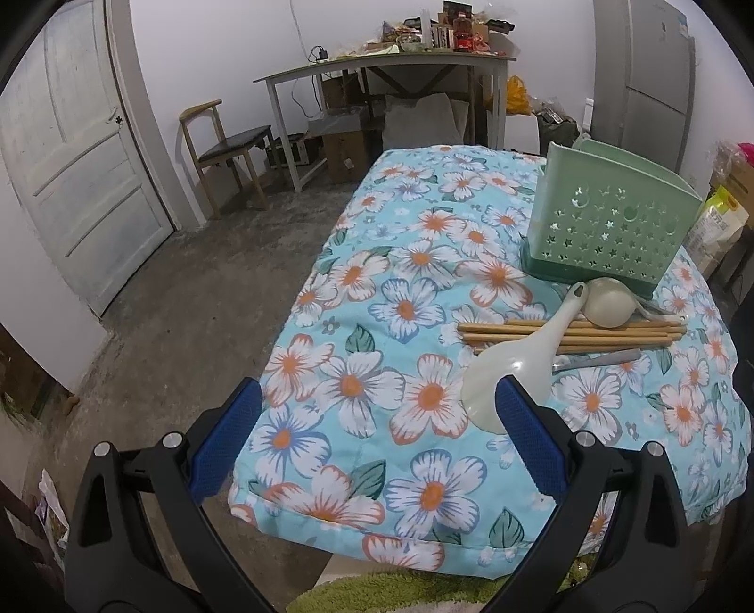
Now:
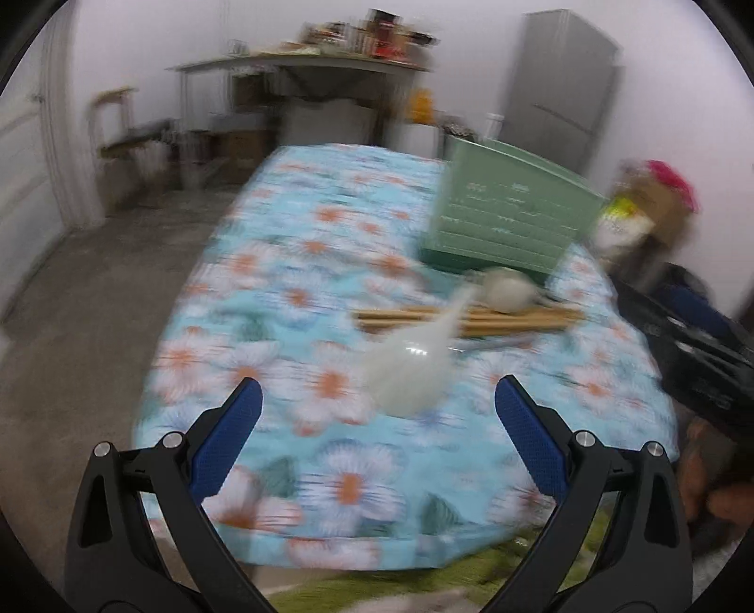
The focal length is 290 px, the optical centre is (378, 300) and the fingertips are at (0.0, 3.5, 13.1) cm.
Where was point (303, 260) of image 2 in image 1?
[409, 271]
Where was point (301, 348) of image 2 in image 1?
[406, 360]
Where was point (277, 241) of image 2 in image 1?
[384, 252]
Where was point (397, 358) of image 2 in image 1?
[493, 374]
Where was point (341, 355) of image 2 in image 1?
[444, 369]
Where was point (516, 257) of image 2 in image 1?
[619, 265]
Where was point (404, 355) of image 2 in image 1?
[500, 371]
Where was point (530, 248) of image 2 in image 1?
[632, 256]
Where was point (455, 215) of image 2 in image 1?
[558, 223]
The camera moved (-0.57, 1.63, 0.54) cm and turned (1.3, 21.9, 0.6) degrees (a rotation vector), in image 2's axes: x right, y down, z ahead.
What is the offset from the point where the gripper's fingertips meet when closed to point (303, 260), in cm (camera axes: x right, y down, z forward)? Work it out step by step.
Same point in image 1: (409, 271)
Lens distortion: too large to triangulate
Estimated depth ≈ 25.5 cm
Right of the camera ≈ -6.8 cm
Down from the camera ≈ -3.7 cm
From the fingertips = (right, down, depth) - fingertips = (-6.8, -3.7, 25.5) - (0.0, 3.5, 13.1) = (-6.8, -7.2, 12.4) cm
Is that point where the fingertips would close? no
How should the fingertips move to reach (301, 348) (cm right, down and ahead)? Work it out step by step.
Same point in image 1: (406, 360)
Lens distortion: small
With the camera's turn undone = (406, 360) rotated by (-1.3, -21.9, -0.6) degrees = (293, 370)
Shift in y = 370 - 348 = 22 px
Pixels from centre = 370 - 300 = 70 px
Depth = (focal length × move down - pixels from centre × move ahead) / shift = (290 × 1.63 - 70 × 0.54) / 22 = (472.7 - 37.8) / 22 = 434.9 / 22 = 19.8 cm
Right of the camera ≈ -5.4 cm
Down from the camera ≈ 3.4 cm
From the fingertips = (right, down, depth) - fingertips = (-5.4, 3.4, 19.8) - (0.0, 3.5, 13.1) = (-5.4, -0.1, 6.7) cm
Is that point where the fingertips would close? no
